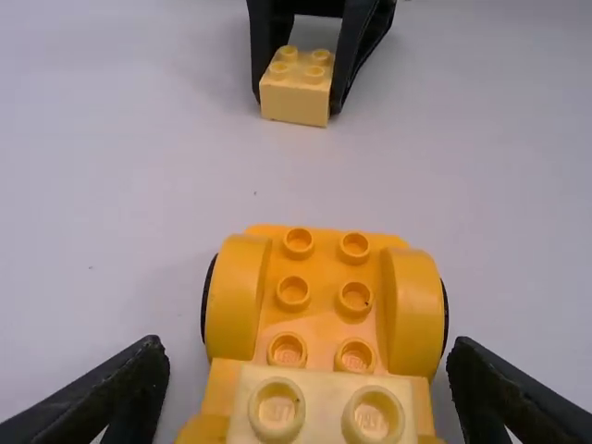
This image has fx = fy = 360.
- range to the spot at pixel [32, 185]: 14.4 centimeters.
- farthest of the spot at pixel [442, 27] and the spot at pixel [69, 70]: The spot at pixel [442, 27].
- the spot at pixel [542, 45] ↔ the spot at pixel [11, 271] distance: 31.7 centimeters.
- Euclidean distance the spot at pixel [374, 255] to the spot at pixel [287, 266]: 2.5 centimeters.
- deeper object, the spot at pixel [287, 266] vs the spot at pixel [542, 45]: The spot at pixel [542, 45].
- the spot at pixel [374, 255] range from camera: 10.3 centimeters.
- straight-line distance the spot at pixel [69, 70] to the spot at pixel [442, 27]: 23.9 centimeters.
- the spot at pixel [11, 271] range from camera: 12.0 centimeters.
